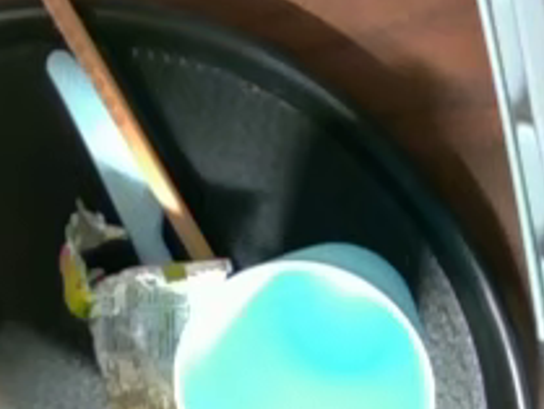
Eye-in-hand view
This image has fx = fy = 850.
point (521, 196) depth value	27.1 centimetres.
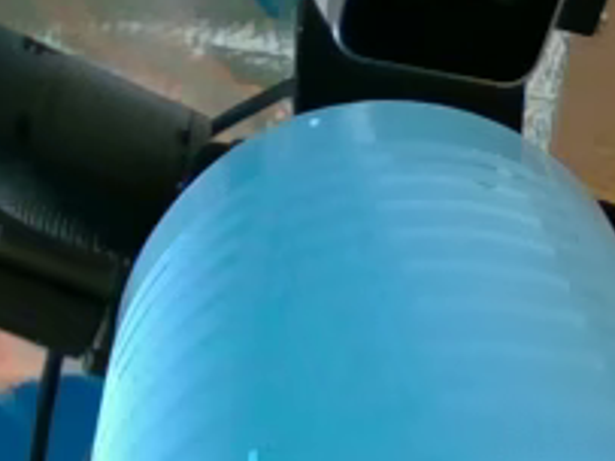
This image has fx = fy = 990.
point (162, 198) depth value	25.0 centimetres.
